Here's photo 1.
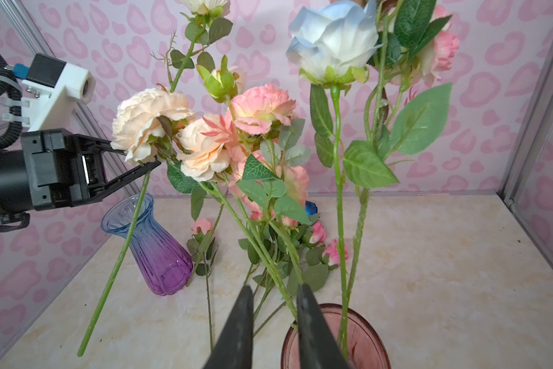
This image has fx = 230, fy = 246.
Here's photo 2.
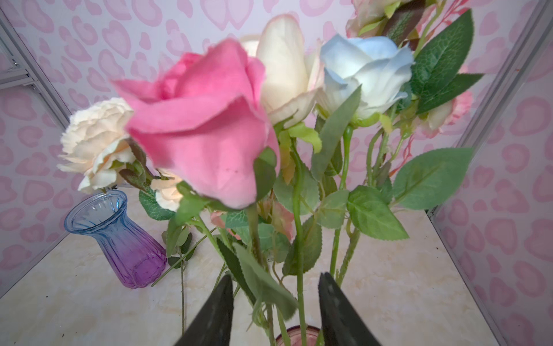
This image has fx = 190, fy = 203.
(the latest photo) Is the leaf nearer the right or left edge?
right
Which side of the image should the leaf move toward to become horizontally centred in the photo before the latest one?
left
